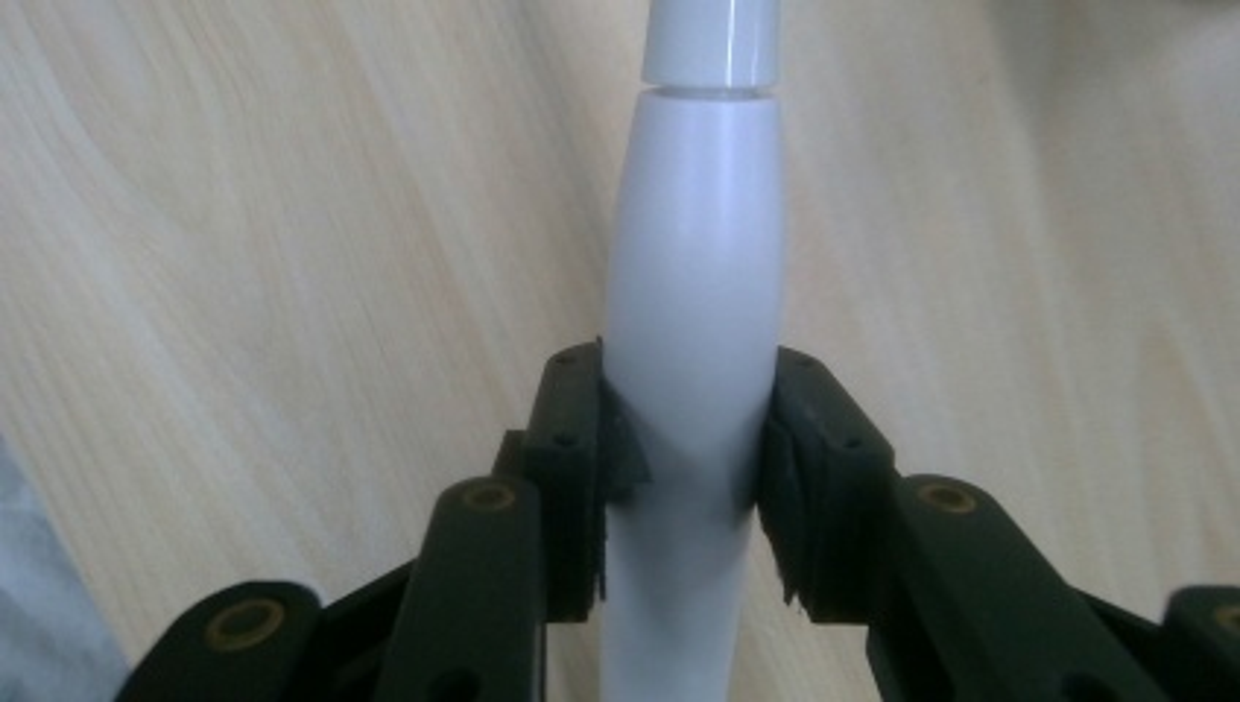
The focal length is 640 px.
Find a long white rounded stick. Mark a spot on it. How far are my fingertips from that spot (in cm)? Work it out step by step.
Where the fingertips would meet: at (669, 387), depth ≈ 11.2 cm
Long white rounded stick: at (694, 282), depth ≈ 7.8 cm
Ahead = object depth - fingertip depth = 7.8 - 11.2 = -3.4 cm
Right of the fingertips ≈ 0.0 cm
Down from the fingertips ≈ -1.5 cm
Total distance = sqrt(ahead^2 + right^2 + down^2) = sqrt((-3.4)^2 + 0.0^2 + (-1.5)^2) = 3.7 cm
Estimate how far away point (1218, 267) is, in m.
0.153
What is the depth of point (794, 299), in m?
0.149
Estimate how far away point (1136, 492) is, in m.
0.161
